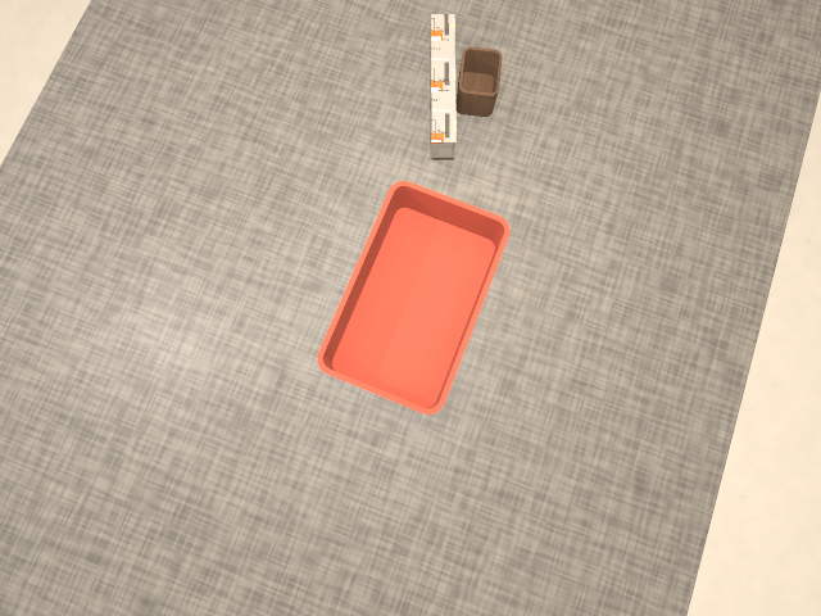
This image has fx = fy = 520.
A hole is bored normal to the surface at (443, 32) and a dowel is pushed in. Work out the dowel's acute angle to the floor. Approx. 90°
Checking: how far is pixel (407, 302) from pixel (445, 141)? Approx. 9 inches
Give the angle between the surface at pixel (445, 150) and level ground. Approx. 90°
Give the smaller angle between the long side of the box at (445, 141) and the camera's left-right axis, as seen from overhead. Approx. 90°
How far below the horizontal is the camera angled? Approx. 80°
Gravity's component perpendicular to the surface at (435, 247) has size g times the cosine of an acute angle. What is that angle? Approx. 0°
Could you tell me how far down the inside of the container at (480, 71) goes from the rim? Approx. 2 inches
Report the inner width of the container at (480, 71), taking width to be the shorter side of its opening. Approx. 2 inches
